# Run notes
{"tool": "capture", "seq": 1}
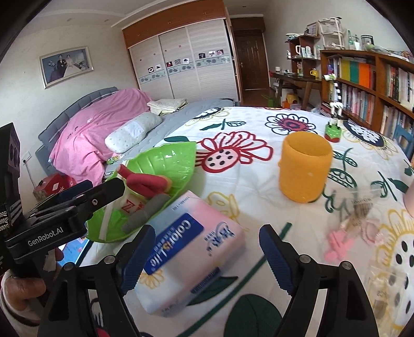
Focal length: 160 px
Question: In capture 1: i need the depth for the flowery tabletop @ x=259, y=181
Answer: 24.8 centimetres

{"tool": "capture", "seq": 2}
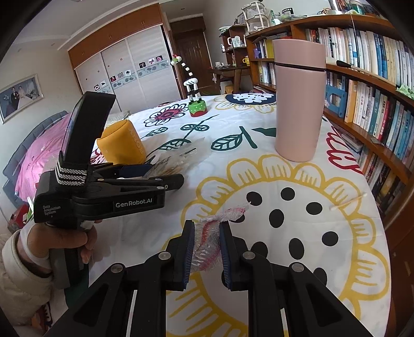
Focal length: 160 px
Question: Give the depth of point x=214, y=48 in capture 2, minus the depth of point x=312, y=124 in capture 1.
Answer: 309.0 centimetres

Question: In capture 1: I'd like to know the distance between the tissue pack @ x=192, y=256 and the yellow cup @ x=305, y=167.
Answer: 15.1 centimetres

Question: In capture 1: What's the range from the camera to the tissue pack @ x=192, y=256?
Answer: 12.7 centimetres

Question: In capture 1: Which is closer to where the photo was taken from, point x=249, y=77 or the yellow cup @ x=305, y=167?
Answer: the yellow cup @ x=305, y=167

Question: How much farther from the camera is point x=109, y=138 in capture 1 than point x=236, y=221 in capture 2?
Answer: 108.1 centimetres

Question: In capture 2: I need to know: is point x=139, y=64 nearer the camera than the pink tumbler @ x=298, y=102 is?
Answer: no

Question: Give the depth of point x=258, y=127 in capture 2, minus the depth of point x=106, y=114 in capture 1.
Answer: -113.9 centimetres

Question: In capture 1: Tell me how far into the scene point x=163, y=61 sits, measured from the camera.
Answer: 295.7 centimetres

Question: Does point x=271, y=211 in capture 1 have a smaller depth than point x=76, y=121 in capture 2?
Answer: no

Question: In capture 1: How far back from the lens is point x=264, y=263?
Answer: 14.7 centimetres

